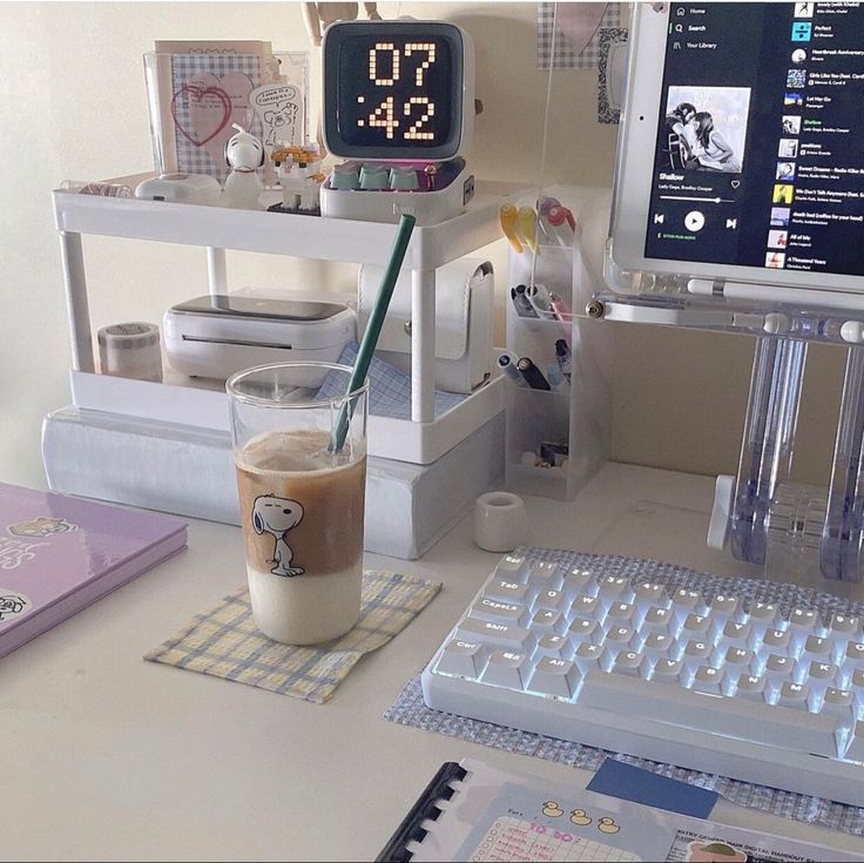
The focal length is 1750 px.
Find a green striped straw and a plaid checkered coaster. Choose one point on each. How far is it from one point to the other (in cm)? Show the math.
Green striped straw: at (372, 328), depth ≈ 84.3 cm
Plaid checkered coaster: at (290, 663), depth ≈ 84.4 cm
Difference in the image plane ≈ 16.7 cm
Depth difference = 84.4 − 84.3 = 0.1 cm
Total distance = √(difference in the image plane² + depth difference²) = √(16.7² + 0.1²) = 16.7 cm
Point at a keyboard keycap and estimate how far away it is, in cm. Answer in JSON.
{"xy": [713, 714], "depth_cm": 77.3}
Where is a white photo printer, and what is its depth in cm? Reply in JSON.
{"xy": [252, 332], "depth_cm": 102.7}
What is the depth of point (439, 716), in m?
0.805
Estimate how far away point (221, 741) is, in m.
0.785
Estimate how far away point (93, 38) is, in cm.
123.8
